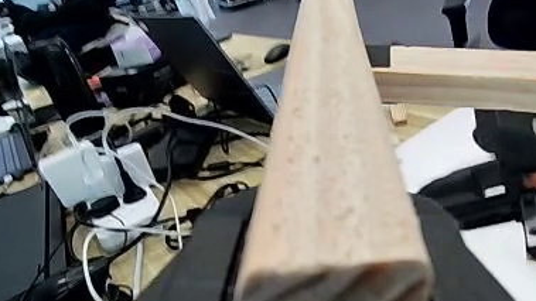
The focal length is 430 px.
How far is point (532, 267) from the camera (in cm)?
42.5
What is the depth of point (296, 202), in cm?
6.6
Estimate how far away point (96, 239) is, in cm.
62.1
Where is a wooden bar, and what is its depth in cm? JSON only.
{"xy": [334, 273], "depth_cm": 5.7}
